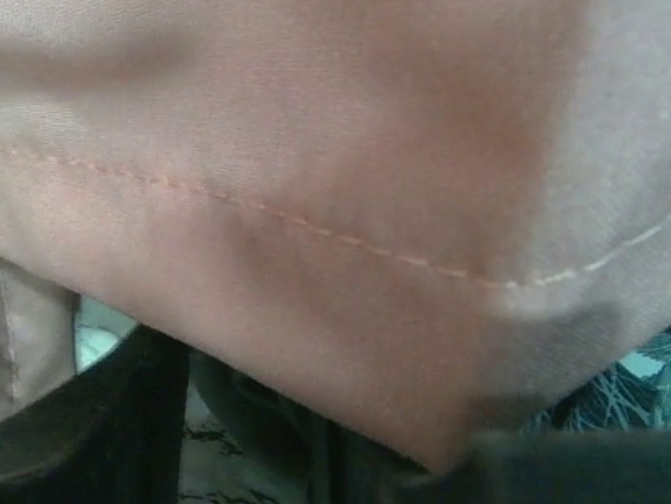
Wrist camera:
Q: How far away does the spot at pixel (63, 407) sit from the point where this was shot? [centimeters] Format: JSON
A: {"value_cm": 8.6}
Q: quick q: the spot at pixel (135, 102) under 4 cm from the cam? Format: JSON
A: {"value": false}
Q: Looking at this photo, what's the depth of the spot at pixel (430, 319)? [centimeters] Format: JSON
A: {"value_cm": 6.6}
Q: How far from the spot at pixel (51, 35) is the spot at pixel (215, 74)? [centimeters] Format: JSON
A: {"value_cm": 1.9}
Q: For this image, determine the depth of the spot at pixel (484, 279). [centimeters] Format: JSON
A: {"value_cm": 6.2}
